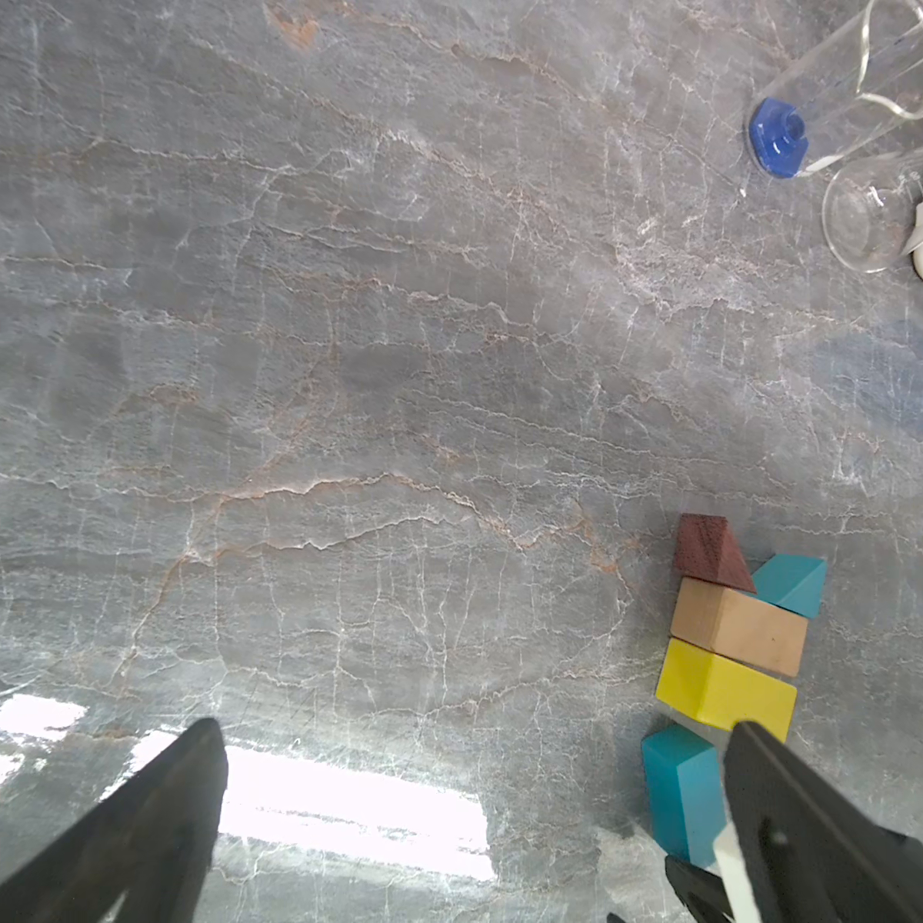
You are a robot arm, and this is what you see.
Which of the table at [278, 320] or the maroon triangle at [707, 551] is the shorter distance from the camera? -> Of the table at [278, 320] and the maroon triangle at [707, 551], the camera is closer to the table.
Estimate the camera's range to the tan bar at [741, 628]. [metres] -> The depth of the tan bar at [741, 628] is 0.246 meters.
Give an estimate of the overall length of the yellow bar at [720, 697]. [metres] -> Measured end to end, the yellow bar at [720, 697] is approximately 0.065 meters.
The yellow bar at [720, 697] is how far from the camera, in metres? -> From the look of it, the yellow bar at [720, 697] is 0.240 meters from the camera.
